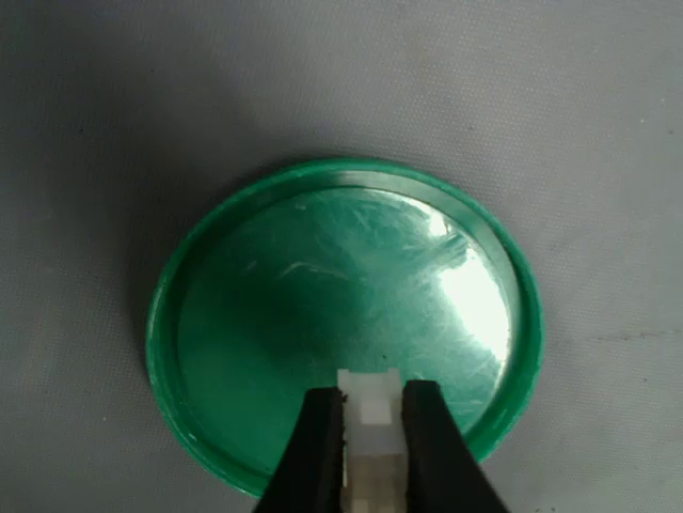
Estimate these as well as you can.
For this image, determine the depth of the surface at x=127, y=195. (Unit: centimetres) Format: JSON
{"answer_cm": 13.3}
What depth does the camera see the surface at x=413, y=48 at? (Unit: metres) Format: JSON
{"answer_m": 0.126}
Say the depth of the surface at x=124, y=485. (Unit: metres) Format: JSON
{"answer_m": 0.158}
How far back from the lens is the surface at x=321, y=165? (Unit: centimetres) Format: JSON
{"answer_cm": 13.0}
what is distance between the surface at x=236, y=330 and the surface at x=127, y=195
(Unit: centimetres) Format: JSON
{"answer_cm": 3.7}
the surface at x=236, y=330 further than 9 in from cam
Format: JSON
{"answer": false}
